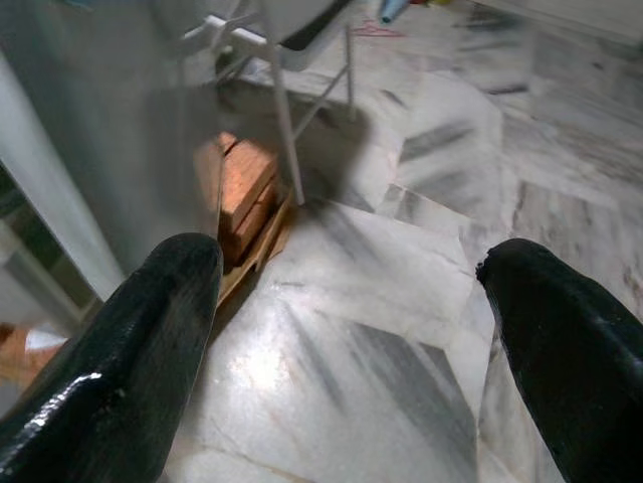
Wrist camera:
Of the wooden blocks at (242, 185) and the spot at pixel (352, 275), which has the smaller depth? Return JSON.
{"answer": "wooden blocks at (242, 185)"}
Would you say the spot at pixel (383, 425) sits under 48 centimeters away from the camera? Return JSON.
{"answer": false}
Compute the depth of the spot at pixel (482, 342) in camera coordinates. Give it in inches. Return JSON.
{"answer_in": 34.8}
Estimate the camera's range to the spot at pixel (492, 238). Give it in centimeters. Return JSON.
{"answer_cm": 106.2}
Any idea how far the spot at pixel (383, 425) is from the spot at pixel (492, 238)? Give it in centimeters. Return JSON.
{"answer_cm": 56.1}
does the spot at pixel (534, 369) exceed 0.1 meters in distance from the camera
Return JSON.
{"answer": false}
